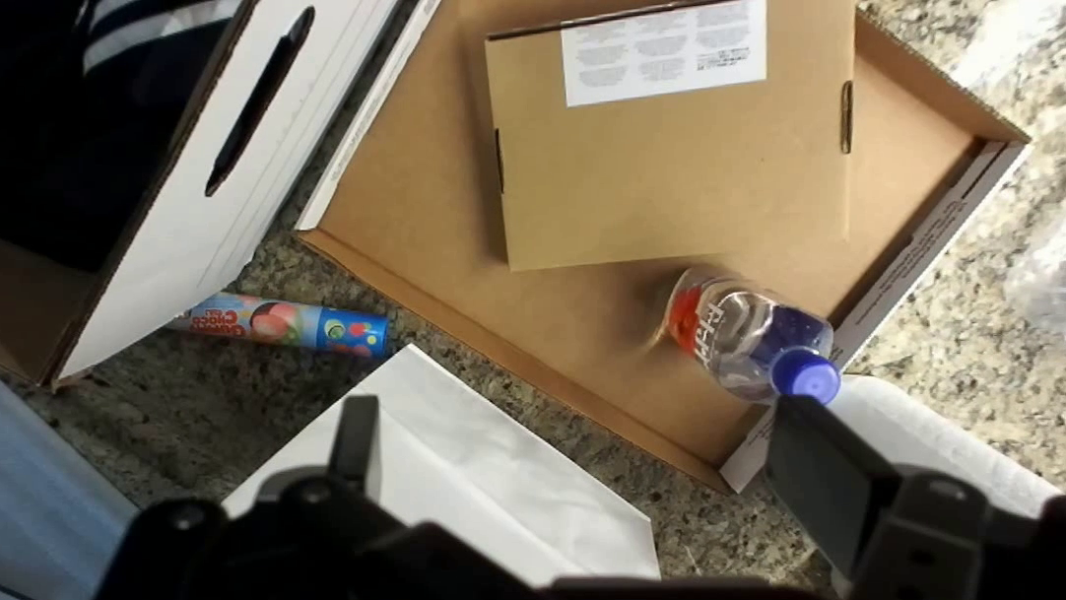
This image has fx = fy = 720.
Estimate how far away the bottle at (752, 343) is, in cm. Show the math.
Real size ≈ 6.2 cm
Endpoints: (731, 393), (773, 299)
Size in the image = sqrt((773 - 731)^2 + (393 - 299)^2) = 103 px
Depth = focal length * real size / size in the image = 720 * 6.2 / 103 = 43.3 cm
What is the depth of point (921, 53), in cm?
51.2
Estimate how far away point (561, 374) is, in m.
0.584
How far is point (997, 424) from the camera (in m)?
0.594
